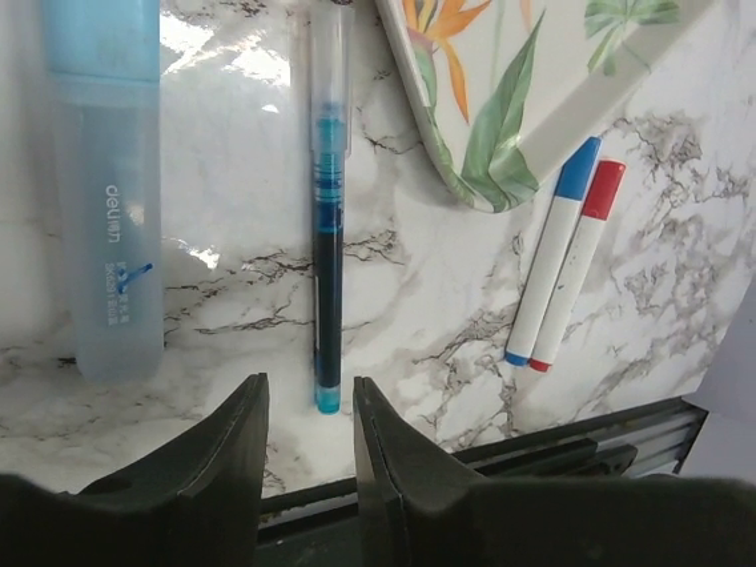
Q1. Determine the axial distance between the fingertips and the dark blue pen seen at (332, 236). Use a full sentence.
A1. The gripper's remaining advance to be level with the dark blue pen seen at (332, 236) is 5.4 cm.

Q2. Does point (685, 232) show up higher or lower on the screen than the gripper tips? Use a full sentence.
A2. In the photo, point (685, 232) appears higher than the gripper tips.

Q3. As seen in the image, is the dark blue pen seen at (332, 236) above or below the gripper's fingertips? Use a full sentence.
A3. In the image, the dark blue pen seen at (332, 236) is above the gripper's fingertips.

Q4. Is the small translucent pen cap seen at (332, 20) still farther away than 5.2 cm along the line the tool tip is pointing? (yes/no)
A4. yes

